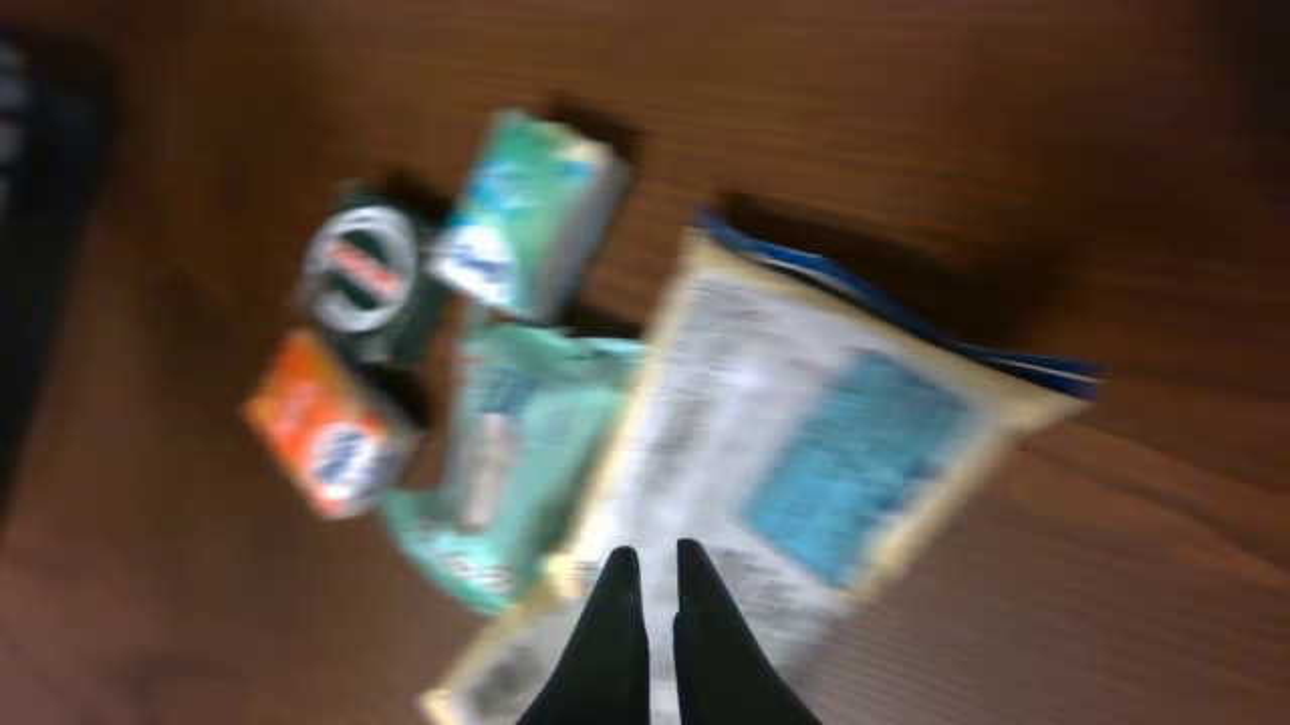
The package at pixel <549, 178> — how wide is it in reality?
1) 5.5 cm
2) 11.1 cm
1
